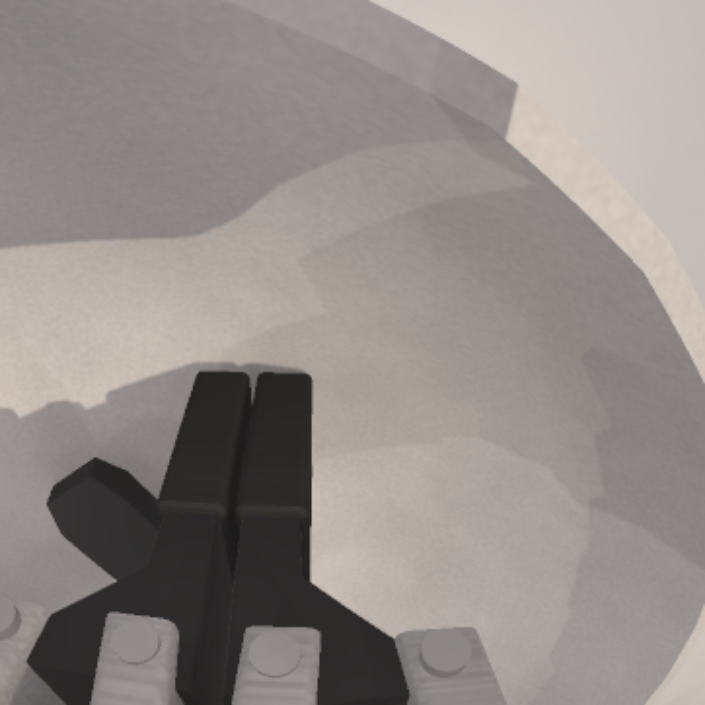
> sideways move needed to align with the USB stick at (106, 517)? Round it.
left 0.03 meters
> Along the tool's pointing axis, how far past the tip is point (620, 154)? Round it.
0.03 meters
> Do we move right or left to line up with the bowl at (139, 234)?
left
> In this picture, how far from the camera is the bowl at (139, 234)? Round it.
0.06 meters
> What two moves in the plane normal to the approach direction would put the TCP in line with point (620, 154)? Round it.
right 0.07 meters, then up 0.04 meters
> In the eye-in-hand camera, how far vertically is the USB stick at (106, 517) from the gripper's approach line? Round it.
down 0.01 meters
